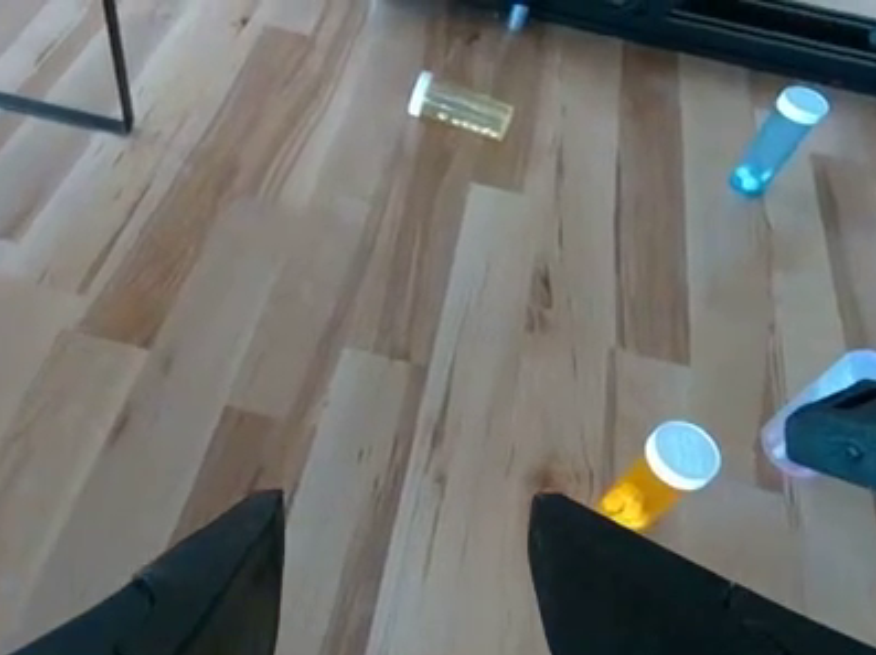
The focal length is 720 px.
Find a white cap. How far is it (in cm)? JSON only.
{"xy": [682, 451], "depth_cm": 26.9}
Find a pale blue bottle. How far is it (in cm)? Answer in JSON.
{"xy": [799, 109], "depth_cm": 40.0}
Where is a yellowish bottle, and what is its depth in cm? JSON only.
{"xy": [446, 102], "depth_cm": 44.7}
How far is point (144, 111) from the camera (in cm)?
43.6
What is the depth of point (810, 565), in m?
0.316
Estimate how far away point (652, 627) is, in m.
0.073
